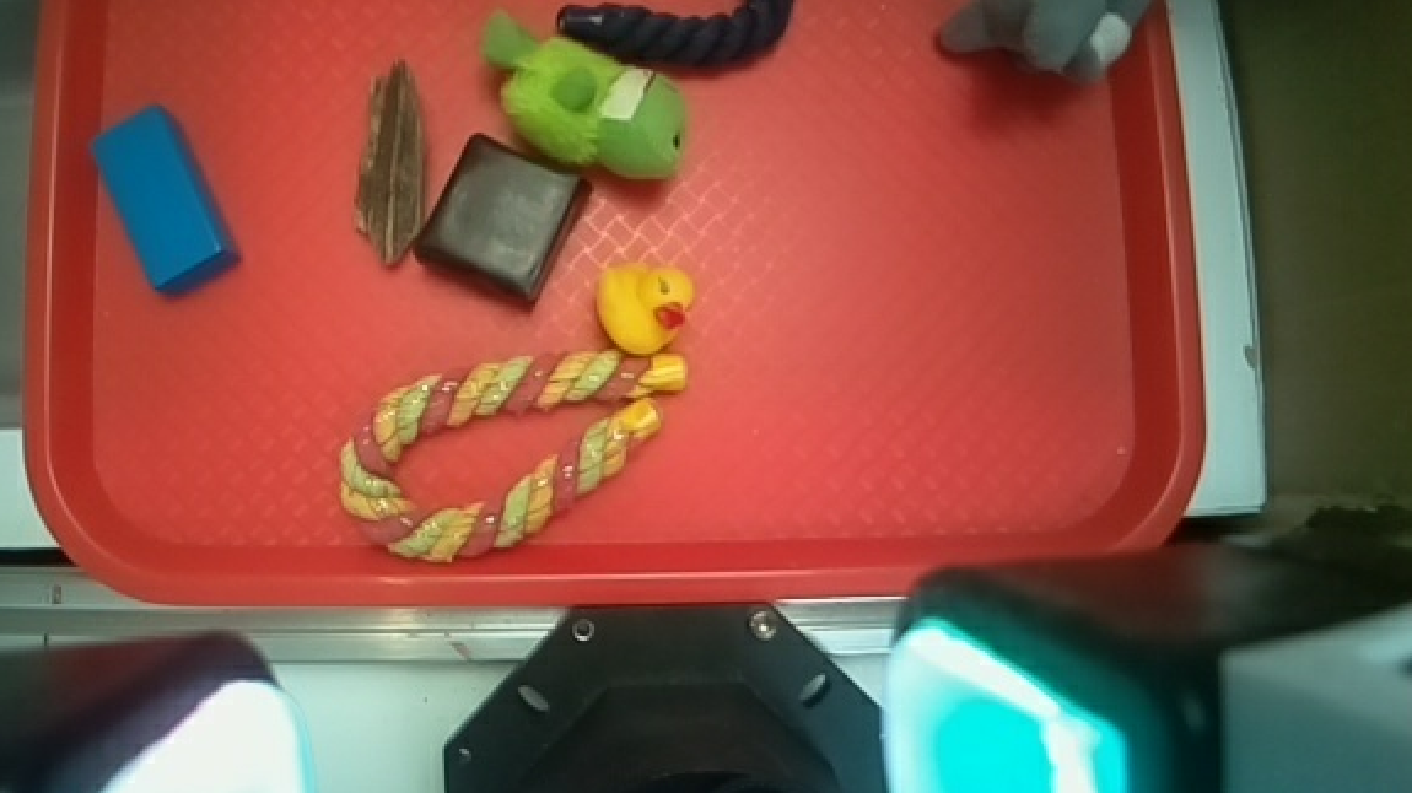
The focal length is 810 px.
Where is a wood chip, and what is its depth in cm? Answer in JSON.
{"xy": [391, 163], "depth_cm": 27.8}
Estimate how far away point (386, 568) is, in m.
0.264
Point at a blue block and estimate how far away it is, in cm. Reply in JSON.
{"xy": [168, 200], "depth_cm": 26.9}
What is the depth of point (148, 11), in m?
0.284
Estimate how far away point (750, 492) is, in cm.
27.6
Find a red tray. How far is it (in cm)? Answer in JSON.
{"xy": [914, 342], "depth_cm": 28.1}
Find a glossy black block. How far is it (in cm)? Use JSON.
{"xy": [504, 219], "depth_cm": 26.4}
